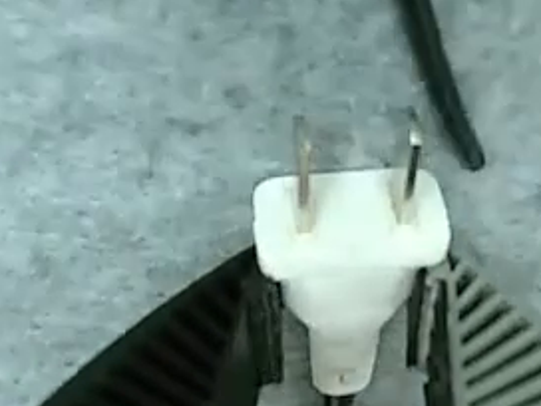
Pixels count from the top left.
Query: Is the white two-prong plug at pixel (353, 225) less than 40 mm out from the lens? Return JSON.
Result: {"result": false}
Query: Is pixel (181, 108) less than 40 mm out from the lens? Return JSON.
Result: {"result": false}
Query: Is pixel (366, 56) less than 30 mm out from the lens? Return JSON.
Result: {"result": false}
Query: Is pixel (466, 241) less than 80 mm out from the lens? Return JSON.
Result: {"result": false}
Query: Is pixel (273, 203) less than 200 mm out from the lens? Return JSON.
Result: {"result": true}
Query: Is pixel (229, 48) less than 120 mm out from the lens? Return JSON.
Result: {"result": true}
